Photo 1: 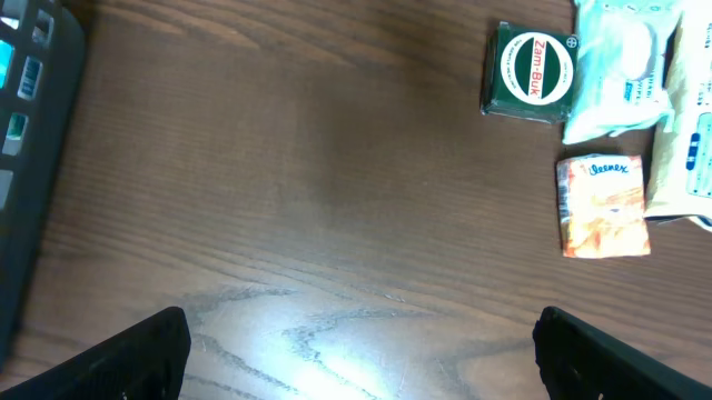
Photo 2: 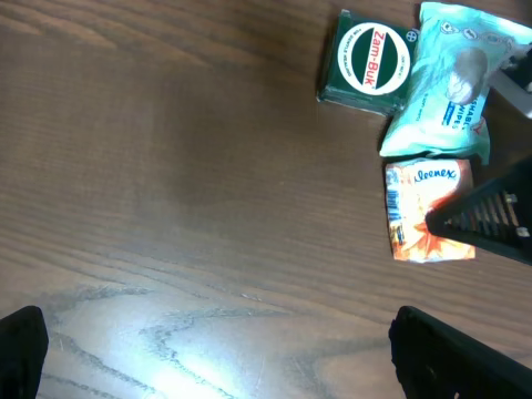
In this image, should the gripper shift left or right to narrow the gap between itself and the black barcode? Right
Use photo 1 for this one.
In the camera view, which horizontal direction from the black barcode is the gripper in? Right
